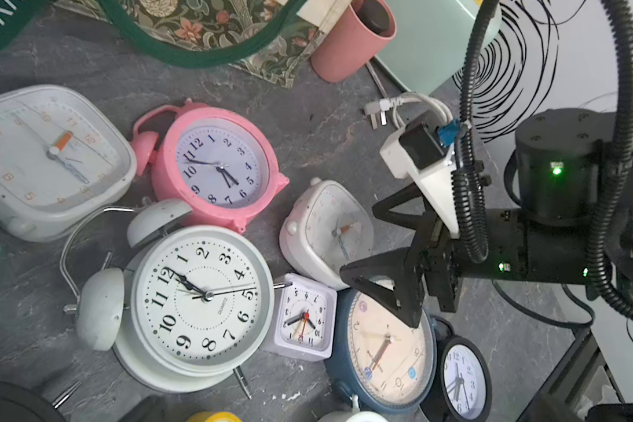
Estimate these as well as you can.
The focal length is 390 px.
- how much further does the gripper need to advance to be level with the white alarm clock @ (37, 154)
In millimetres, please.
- 183 millimetres
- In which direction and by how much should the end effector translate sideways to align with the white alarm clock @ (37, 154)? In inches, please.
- 8.4 inches to the left
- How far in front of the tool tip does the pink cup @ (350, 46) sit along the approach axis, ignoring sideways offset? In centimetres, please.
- 43.2 centimetres
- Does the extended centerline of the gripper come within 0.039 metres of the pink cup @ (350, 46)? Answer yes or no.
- Yes
